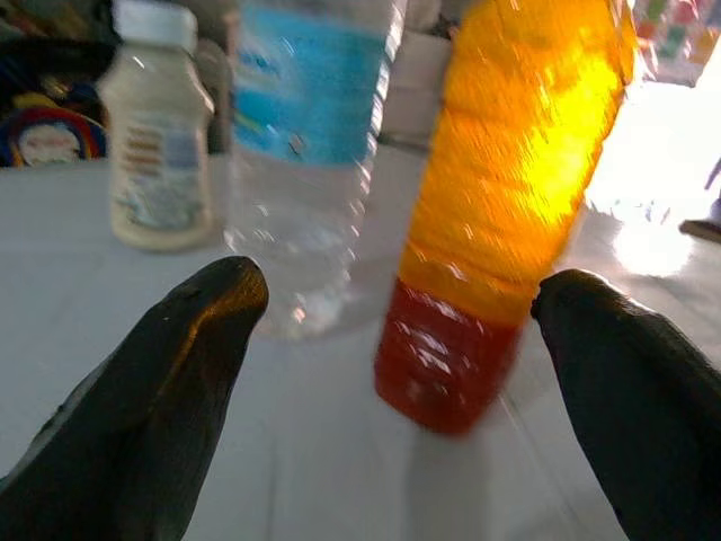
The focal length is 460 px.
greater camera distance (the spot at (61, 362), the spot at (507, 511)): The spot at (61, 362).
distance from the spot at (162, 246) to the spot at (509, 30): 22.2cm.
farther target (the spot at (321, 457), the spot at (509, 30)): The spot at (321, 457).
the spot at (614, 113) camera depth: 12.4cm.
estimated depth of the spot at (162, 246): 26.9cm.
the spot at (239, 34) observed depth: 15.2cm.
